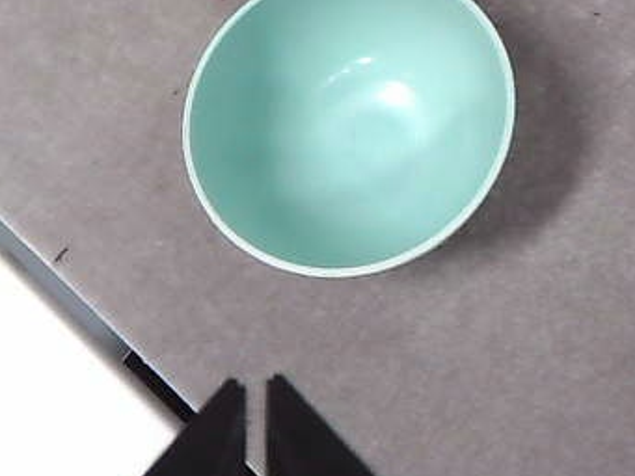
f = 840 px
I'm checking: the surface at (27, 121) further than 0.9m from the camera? no
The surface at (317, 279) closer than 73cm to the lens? yes
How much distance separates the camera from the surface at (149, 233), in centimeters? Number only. 36.9
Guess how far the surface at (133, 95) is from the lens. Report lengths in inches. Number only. 15.2
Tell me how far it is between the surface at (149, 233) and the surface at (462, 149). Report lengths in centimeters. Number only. 14.2
